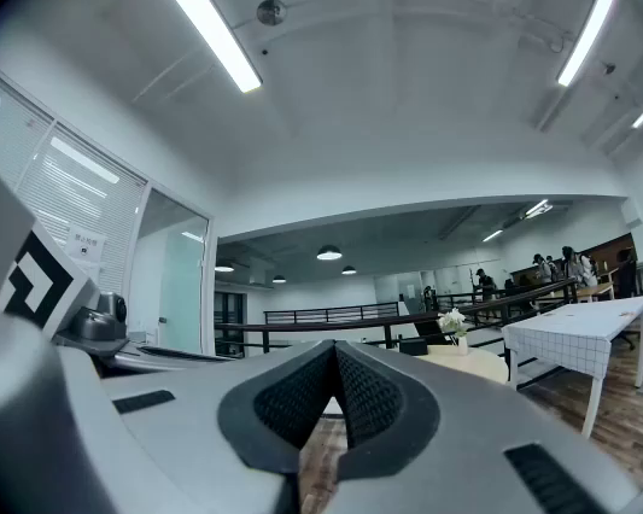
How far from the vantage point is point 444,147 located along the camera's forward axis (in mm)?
1790

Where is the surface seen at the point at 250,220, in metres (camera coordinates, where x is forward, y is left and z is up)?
(2.250, 0.912, 0.466)

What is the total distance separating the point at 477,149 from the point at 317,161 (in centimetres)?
212.3

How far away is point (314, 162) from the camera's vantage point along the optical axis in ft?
7.240

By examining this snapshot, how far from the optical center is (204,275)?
2010 millimetres

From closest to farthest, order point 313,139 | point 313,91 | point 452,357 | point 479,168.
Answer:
1. point 452,357
2. point 479,168
3. point 313,91
4. point 313,139

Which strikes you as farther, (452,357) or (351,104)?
(351,104)

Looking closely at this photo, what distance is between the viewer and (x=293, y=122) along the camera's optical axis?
2.235 m

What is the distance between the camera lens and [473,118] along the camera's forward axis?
5.652 ft

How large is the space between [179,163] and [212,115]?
853mm

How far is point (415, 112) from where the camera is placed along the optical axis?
1941mm

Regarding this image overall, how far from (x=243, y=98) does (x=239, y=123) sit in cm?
38.6

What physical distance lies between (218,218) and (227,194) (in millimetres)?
427

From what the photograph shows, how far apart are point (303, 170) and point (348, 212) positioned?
88.0 cm

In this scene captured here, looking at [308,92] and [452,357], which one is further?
[308,92]

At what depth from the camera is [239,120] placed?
2120 millimetres

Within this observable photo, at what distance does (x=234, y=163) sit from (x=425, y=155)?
2788mm

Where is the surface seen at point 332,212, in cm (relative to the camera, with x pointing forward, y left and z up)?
(195.3, -11.5, 48.2)

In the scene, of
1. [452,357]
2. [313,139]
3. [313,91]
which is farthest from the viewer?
[313,139]

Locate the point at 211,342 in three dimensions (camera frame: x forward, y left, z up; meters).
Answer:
(1.907, 1.315, -1.004)

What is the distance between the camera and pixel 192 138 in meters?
1.979

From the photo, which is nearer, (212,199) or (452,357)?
(452,357)

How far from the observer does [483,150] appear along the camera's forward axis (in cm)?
164.4
